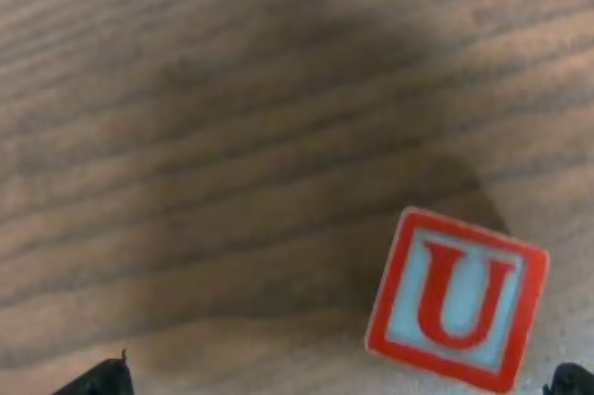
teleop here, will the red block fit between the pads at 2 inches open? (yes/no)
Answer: Yes.
